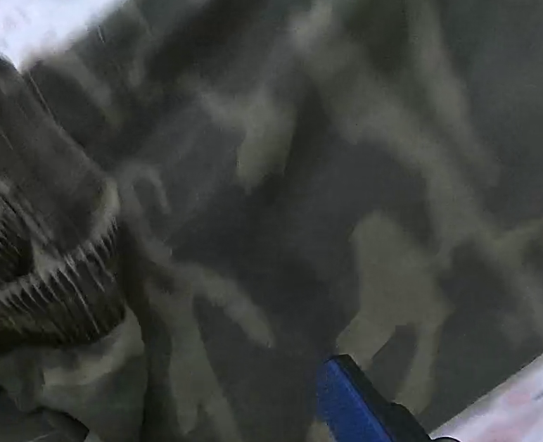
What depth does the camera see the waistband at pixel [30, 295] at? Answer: about 5.4 inches
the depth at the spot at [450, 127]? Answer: about 6.6 inches
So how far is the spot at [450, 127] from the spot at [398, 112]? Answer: about 0.9 inches
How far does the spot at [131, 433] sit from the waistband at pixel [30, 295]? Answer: about 2.7 inches
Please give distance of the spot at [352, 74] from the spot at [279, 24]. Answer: about 1.8 inches
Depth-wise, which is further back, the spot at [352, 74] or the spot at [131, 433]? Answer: the spot at [352, 74]
